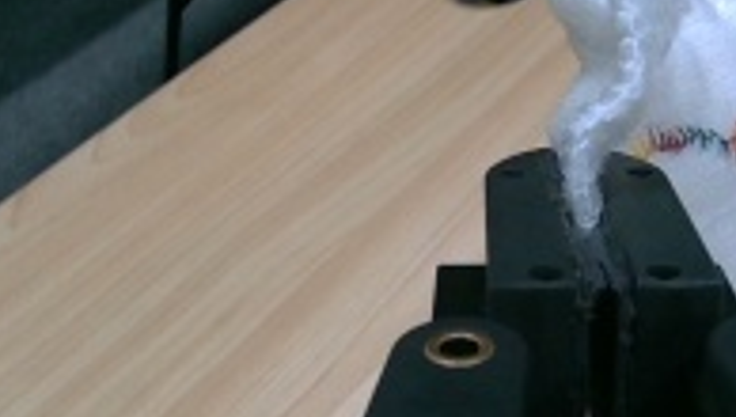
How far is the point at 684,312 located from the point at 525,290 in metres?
0.02

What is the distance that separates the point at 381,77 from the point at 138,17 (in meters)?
1.50

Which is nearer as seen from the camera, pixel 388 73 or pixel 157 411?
pixel 157 411

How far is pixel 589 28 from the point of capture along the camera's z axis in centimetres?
11.5

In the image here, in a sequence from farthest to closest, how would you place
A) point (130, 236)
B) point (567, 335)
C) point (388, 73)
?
1. point (388, 73)
2. point (130, 236)
3. point (567, 335)

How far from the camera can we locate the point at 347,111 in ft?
1.18

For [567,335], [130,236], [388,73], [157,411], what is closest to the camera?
[567,335]

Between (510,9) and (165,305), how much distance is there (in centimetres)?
20.4

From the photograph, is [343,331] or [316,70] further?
[316,70]

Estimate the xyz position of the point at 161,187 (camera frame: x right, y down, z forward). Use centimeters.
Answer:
(-8.2, -0.8, 35.4)

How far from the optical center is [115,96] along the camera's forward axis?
1.60 m

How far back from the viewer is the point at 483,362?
7.3 cm

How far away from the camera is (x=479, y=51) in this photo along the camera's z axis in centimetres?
36.9

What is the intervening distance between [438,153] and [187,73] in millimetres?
139

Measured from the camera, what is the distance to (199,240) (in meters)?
0.33

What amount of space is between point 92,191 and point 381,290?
5.58 inches

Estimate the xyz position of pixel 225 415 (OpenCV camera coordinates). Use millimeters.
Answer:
(-44, 66, 269)

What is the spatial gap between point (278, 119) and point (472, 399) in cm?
30.8

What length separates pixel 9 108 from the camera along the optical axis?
164.4 centimetres

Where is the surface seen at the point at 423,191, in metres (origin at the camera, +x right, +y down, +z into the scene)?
(0.022, -0.006, 0.317)

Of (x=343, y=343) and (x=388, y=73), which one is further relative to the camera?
(x=388, y=73)

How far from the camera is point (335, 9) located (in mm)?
418

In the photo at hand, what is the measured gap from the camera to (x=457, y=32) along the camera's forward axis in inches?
15.08
